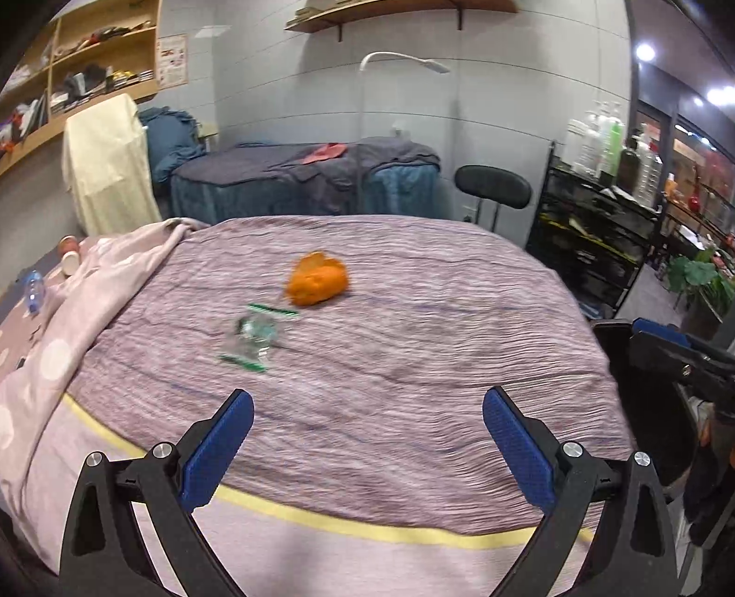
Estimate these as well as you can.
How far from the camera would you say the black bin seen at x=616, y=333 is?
34.7 cm
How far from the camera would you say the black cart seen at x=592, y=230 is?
54.4 cm
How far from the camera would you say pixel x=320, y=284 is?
29.7 cm
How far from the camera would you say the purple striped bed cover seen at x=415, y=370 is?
27.3 cm
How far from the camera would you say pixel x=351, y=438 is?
20.4 cm
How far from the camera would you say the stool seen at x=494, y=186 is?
90.5 cm
